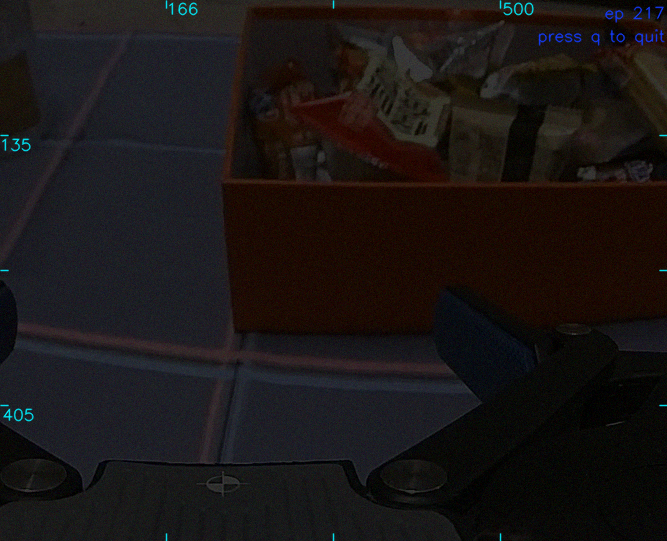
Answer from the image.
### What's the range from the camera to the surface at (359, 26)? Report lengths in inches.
Its depth is about 14.9 inches.

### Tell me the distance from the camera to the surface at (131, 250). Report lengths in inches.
Depth: 14.4 inches.

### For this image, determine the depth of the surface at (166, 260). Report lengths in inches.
Estimated at 14.3 inches.

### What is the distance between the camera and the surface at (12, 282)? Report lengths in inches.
About 13.4 inches.

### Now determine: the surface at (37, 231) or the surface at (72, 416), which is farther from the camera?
The surface at (37, 231) is the farther one.

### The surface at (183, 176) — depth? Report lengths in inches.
About 16.3 inches.

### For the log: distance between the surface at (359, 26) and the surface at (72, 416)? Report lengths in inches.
That's roughly 11.0 inches.

